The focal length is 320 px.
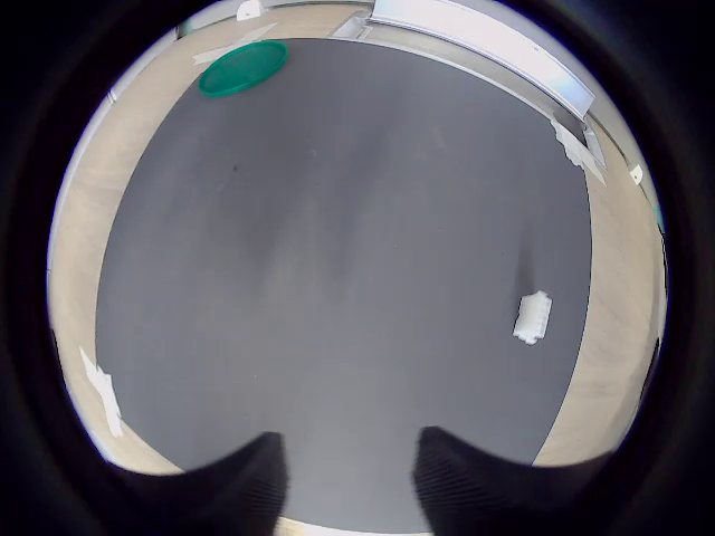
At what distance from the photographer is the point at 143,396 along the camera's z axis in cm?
14.6

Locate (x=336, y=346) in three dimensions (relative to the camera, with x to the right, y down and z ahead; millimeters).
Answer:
(-12, 36, 163)

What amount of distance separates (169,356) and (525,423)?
24.3 centimetres

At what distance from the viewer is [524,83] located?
236mm

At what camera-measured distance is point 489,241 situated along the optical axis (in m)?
0.177

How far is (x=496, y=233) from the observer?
17.8 centimetres

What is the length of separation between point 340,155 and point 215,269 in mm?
100

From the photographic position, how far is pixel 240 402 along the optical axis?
15.4cm

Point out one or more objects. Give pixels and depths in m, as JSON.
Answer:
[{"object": "terminal", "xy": [534, 316], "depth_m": 0.153}, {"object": "green lid", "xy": [244, 69], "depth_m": 0.185}]

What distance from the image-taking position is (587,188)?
19.5cm

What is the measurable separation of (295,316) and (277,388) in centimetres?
4.2

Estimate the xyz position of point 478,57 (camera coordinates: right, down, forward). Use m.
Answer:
(0.140, -0.261, 0.234)

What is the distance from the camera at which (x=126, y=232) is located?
16.2 cm

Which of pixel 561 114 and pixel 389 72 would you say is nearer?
pixel 389 72

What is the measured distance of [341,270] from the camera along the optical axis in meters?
0.169

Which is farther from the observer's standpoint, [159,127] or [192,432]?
[159,127]

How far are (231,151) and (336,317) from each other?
127 millimetres

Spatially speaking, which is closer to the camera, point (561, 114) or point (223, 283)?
point (223, 283)
